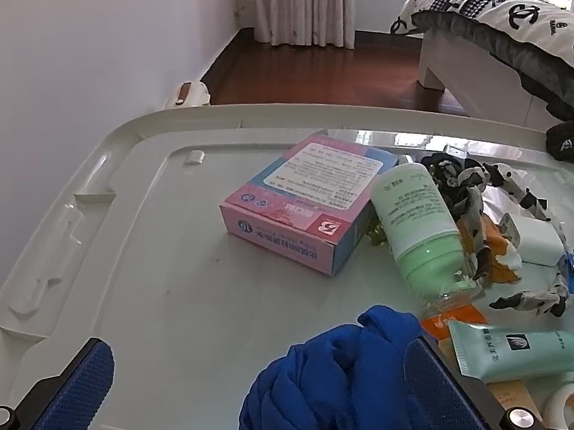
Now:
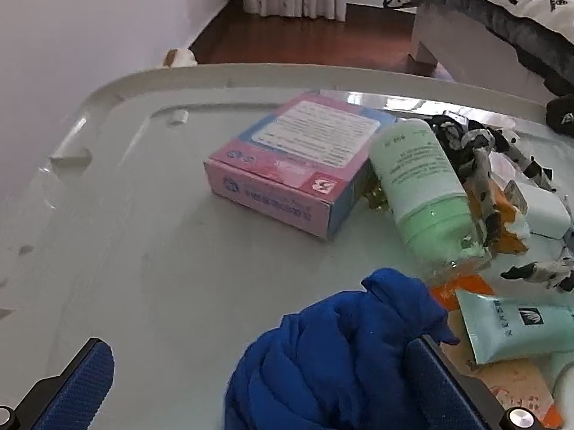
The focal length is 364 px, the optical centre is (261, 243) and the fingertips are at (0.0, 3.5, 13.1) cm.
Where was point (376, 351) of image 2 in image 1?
[366, 374]
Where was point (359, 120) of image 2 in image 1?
[364, 161]
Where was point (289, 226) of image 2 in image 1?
[298, 263]
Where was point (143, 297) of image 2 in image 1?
[164, 326]
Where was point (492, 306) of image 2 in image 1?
[481, 334]
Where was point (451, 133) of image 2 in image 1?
[449, 171]
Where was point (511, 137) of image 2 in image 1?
[506, 171]
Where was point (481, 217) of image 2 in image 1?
[473, 252]
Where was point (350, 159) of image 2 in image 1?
[354, 201]
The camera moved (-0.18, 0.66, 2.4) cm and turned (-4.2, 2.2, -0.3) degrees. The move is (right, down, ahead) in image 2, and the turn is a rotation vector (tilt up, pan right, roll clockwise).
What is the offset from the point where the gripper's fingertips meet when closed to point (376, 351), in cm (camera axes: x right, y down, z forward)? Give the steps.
Match in image 1: (366, 374)
Lens distortion: noticeable, but triangulation still works here
Without the rotation = (366, 374) rotated by (4.2, -2.2, 0.3) degrees = (348, 344)
Parallax in x = 348 - 376 = -28 px
Pixels from centre = 348 - 261 = 87 px
Depth = (focal length * move right - pixels from centre * move ahead) / parallax = (364 * (-0.18) - 87 * 2.4) / (-28) = (-65.52 - 208.8) / (-28) = -274.32 / (-28) = 9.8 cm
Right of the camera ~ 3.3 cm
Down from the camera ~ 3.1 cm
From the fingertips = (right, down, depth) - fingertips = (3.3, 3.1, 9.8) - (0.0, 3.5, 13.1) = (3.3, -0.4, -3.3) cm
Between the fingers? maybe
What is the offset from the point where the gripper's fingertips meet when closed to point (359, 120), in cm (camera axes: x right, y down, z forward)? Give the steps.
Match in image 1: (364, 161)
Lens distortion: too large to triangulate
Depth by eye ~ 27.2 cm
Right of the camera ~ 7.9 cm
Down from the camera ~ -9.8 cm
From the fingertips = (right, down, depth) - fingertips = (7.9, -9.8, 27.2) - (0.0, 3.5, 13.1) = (7.9, -13.3, 14.1) cm
Between the fingers? no
